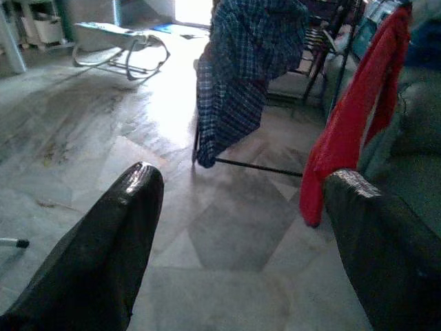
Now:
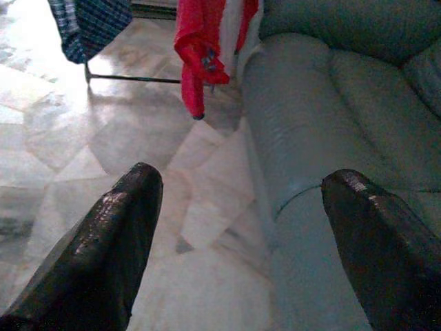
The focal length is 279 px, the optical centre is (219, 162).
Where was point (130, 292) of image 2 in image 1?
on the gripper
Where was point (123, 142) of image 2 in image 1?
[220, 231]
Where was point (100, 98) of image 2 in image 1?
[202, 179]
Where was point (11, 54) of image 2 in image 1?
[134, 128]
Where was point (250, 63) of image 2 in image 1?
[378, 180]
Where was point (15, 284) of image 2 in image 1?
out of view
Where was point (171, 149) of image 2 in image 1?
[268, 247]
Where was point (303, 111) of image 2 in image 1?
out of view
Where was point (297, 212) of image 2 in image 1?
out of view
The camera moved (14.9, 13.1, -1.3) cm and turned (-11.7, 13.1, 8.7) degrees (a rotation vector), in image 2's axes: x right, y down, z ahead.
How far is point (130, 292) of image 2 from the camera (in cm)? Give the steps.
In image 1: it moves with the camera, so can't triangulate
Depth ≈ 7.1 cm
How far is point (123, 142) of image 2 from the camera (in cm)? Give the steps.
In image 1: (220, 231)
Lens distortion: small
Corrected for the turn = (220, 231) rotated by (11.7, -13.1, -8.7) degrees = (162, 177)
Shift in x = 162 - 123 = 39 px
Pixels from centre = 162 - 219 = -57 px
Depth = (focal length * move right - pixels from centre * move ahead) / shift = (279 * 14.9 - (-57) * (-1.3)) / 39 = (4157.1 - 74.1) / 39 = 4083 / 39 = 104.7 cm
